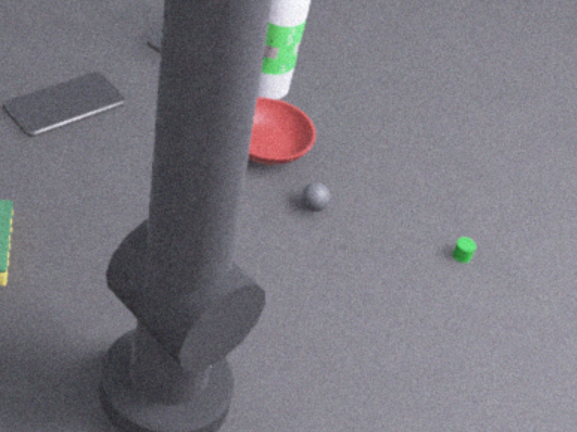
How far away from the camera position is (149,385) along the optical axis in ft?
3.55

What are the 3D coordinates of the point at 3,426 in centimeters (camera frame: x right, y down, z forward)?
(-26.2, 19.5, 108.6)

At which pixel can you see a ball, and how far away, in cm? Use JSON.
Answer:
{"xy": [315, 197], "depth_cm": 134.7}

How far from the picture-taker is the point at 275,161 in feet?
4.53

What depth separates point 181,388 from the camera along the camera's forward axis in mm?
1081

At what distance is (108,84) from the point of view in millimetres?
1450

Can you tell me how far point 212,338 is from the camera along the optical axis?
1.01 metres

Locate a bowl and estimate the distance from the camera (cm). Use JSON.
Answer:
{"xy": [279, 133], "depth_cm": 145.2}

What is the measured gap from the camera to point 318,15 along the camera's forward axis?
1.66 meters

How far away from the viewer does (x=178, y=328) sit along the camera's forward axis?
3.228ft

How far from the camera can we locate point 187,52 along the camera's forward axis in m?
0.80

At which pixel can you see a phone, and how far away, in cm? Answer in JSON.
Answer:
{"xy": [63, 103], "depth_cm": 140.9}

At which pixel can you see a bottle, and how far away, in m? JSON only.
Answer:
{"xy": [287, 14], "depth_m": 1.410}
